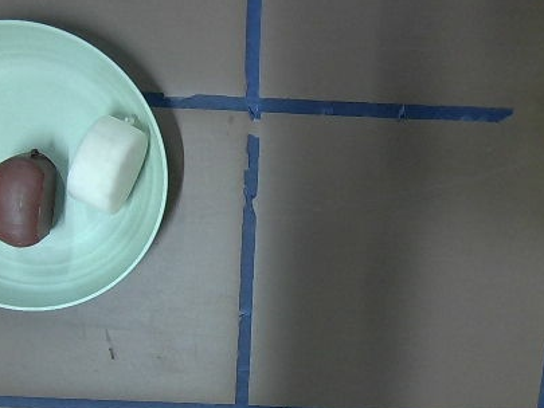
Along the camera's viewing axis, the surface at (182,218) is 46.0 centimetres out.
The surface at (453,365) lies at a distance from the surface at (32,104) of about 36.9 centimetres.
The surface at (32,104) appears at a camera distance of 44.2 centimetres.
Seen from the camera, the surface at (196,192) lies at a depth of 45.7 centimetres.
Looking through the camera, the surface at (453,365) is about 48.0 centimetres away.
From the viewpoint of this photo, the surface at (77,39) is 41.3 centimetres away.
From the viewpoint of this photo, the surface at (15,137) is 44.6 centimetres away.
The surface at (392,184) sits 45.6 centimetres from the camera.
